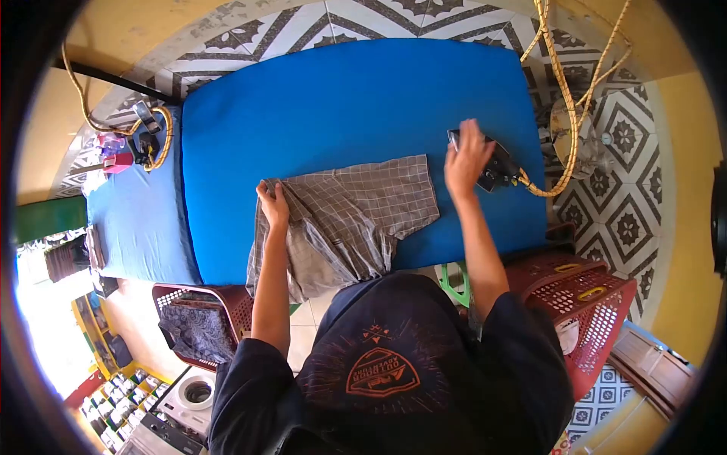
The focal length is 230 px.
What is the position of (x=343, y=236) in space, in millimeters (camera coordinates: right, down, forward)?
(-77, 43, 601)

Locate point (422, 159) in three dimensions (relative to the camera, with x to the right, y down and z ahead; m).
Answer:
(0.127, -0.157, 0.579)

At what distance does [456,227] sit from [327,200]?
329 mm

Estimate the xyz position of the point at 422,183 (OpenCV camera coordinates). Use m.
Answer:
(0.128, -0.095, 0.599)

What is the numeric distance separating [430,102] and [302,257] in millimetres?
548

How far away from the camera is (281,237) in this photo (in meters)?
0.48

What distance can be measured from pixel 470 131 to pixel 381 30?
15.92 inches

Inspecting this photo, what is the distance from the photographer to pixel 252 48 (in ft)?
1.51

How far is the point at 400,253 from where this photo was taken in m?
0.61

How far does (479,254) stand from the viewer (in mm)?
406

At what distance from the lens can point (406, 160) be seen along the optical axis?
58.2cm

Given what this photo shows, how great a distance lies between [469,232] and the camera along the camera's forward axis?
1.450ft

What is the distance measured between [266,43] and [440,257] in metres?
0.74

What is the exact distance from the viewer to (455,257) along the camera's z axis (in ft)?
1.66

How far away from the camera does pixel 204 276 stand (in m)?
0.63

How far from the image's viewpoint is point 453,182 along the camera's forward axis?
48.7 cm

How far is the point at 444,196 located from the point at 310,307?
1.20m

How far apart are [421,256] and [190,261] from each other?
76.2 centimetres
